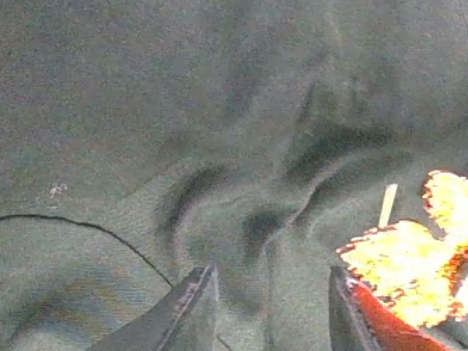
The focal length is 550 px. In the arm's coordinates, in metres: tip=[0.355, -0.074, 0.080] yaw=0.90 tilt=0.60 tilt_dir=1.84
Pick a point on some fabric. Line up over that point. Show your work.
Fabric: at (170, 75)
Spot straight below the gripper: (226, 224)
Offset right in the image ~ -0.014 m
Offset up in the image ~ 0.050 m
Image right, in the arm's axes = (cos(yaw), sin(yaw)) = (cos(0.90), sin(0.90)) = (0.622, 0.783)
Image up, in the arm's axes = (-sin(yaw), cos(yaw)) = (-0.783, 0.622)
Move = offset right * image right + offset up * image up = -0.014 * (0.622, 0.783) + 0.050 * (-0.783, 0.622) = (-0.048, 0.020) m
New position = tip + move = (0.355, -0.074) + (-0.048, 0.020) = (0.307, -0.054) m
Distance to move = sqrt((-0.048)**2 + 0.020**2) = 0.052 m
Lined up already (within 0.02 m)? 0.052 >= 0.02, so no
